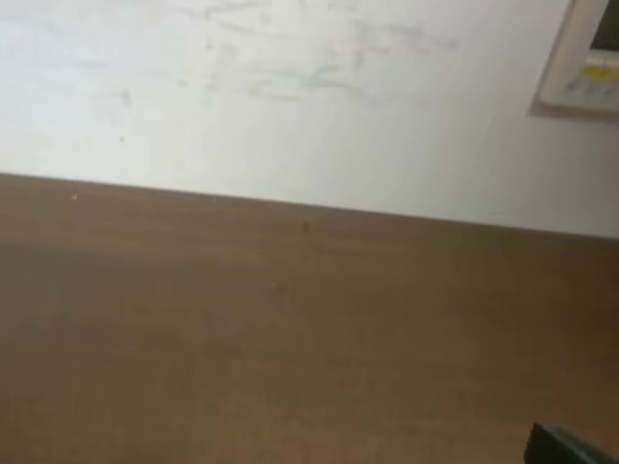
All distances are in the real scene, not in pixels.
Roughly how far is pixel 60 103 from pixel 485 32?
1.402 ft

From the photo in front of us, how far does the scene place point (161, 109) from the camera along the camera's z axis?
57.6 cm

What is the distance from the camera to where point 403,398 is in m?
0.380

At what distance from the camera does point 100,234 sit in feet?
1.621

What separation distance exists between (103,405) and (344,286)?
0.788 ft

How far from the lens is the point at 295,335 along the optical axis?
0.417 m

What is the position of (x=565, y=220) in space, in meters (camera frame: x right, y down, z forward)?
(0.287, -0.012, 0.703)

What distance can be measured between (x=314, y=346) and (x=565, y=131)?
1.317 feet

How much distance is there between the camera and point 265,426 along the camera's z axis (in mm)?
329

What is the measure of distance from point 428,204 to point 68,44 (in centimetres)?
42.0

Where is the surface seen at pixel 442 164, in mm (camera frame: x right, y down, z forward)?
(139, -72, 649)

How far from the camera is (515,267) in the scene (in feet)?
1.964

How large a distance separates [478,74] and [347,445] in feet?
1.377

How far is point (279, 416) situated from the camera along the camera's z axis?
13.35 inches

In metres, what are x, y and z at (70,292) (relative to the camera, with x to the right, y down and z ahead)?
(-0.181, 0.045, 0.407)

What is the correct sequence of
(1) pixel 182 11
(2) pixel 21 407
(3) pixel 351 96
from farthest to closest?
(3) pixel 351 96, (1) pixel 182 11, (2) pixel 21 407

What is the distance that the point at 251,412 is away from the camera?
337 mm

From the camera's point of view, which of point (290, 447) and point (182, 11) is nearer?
point (290, 447)

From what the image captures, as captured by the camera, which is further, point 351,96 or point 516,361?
point 351,96

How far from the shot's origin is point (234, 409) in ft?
1.103

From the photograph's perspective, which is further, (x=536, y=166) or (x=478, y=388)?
(x=536, y=166)

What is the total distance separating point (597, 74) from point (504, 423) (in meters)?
0.393

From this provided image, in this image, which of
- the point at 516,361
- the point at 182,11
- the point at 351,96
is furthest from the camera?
the point at 351,96
